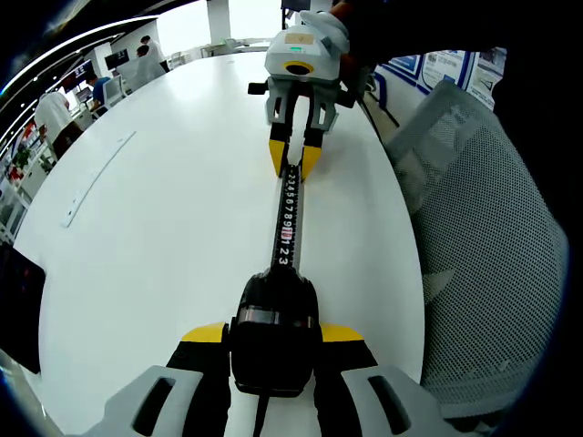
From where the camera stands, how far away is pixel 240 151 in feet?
0.92

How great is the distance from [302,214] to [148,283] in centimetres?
19.3

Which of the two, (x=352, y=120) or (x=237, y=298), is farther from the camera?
(x=352, y=120)

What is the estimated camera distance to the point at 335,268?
189 millimetres

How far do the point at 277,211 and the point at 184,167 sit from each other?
171mm

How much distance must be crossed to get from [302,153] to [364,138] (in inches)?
7.24

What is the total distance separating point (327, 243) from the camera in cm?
20.3

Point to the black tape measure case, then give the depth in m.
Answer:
(273, 329), 0.079 m

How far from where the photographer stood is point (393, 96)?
5.624ft

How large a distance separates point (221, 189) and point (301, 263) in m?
0.14

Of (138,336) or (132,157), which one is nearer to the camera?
(138,336)

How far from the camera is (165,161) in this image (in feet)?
0.90

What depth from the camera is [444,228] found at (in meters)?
0.19

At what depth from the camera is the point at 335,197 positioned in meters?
0.24

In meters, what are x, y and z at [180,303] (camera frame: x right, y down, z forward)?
(-0.100, 0.072, 0.164)

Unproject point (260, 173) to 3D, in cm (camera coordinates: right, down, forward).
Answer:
(-3.0, -7.8, 25.4)

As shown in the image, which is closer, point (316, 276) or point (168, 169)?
point (316, 276)

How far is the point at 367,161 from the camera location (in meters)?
0.28
